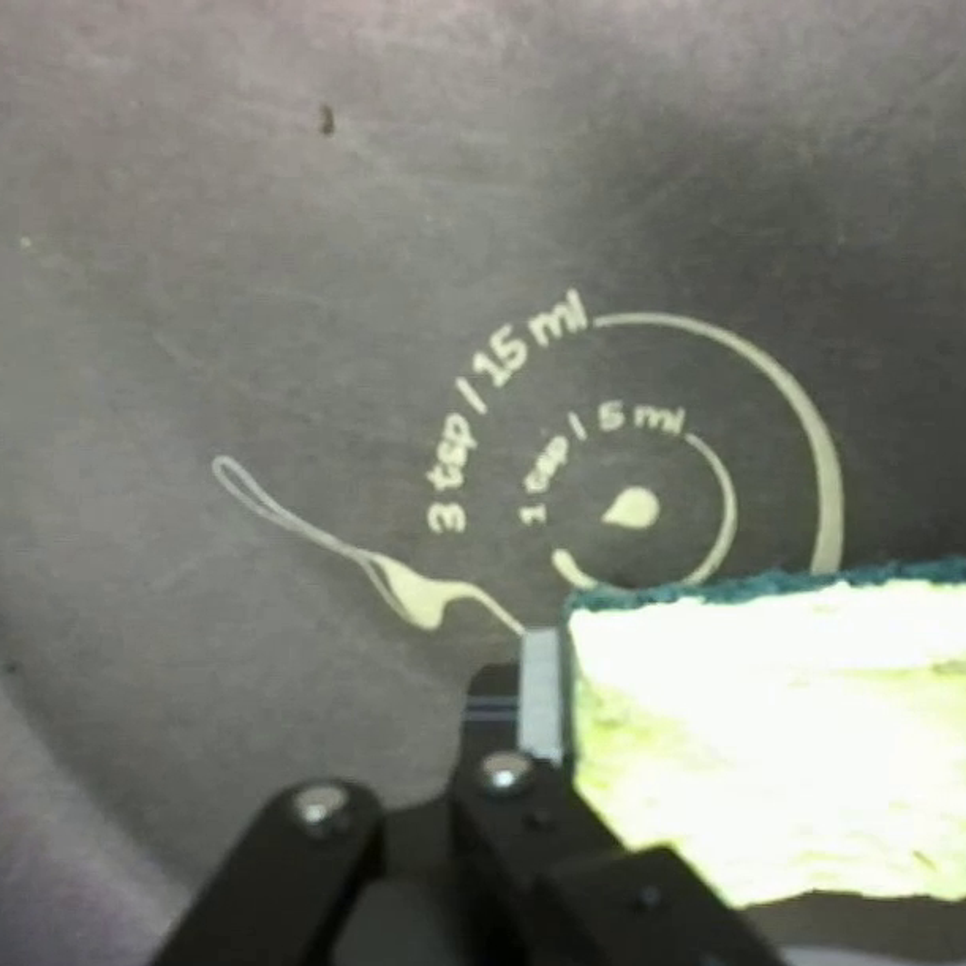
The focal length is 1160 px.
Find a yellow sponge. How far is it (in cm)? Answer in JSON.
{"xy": [813, 789], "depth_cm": 15.5}
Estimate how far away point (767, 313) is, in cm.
15.8
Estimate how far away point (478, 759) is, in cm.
12.8
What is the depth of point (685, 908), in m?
0.096
